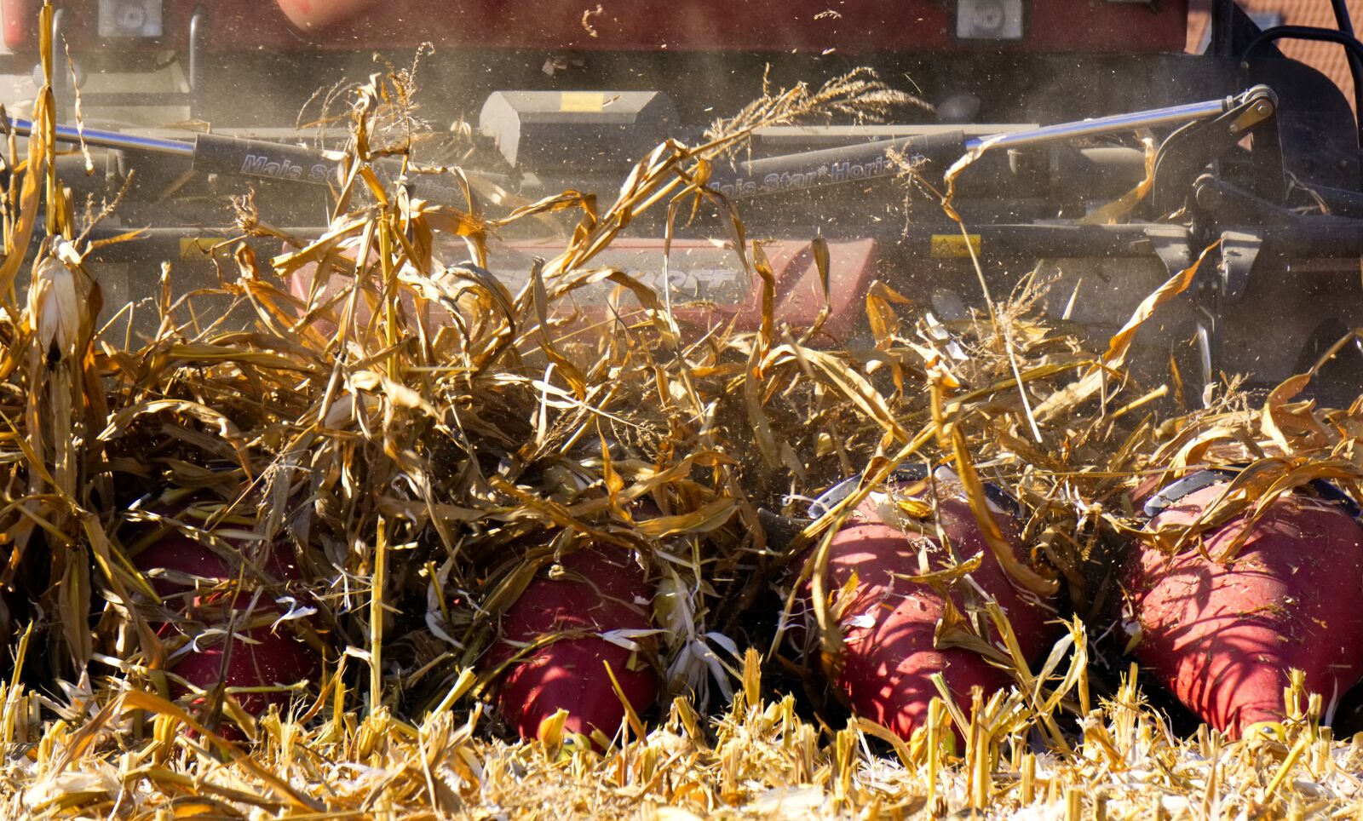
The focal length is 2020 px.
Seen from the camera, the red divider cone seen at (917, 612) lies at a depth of 3.40 m.
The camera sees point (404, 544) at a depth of 3.46 m.
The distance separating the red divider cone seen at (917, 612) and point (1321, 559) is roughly 0.69 m.
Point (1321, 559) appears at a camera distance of 3.43 m.
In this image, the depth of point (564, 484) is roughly 3.54 m.
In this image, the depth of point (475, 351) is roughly 3.61 m.
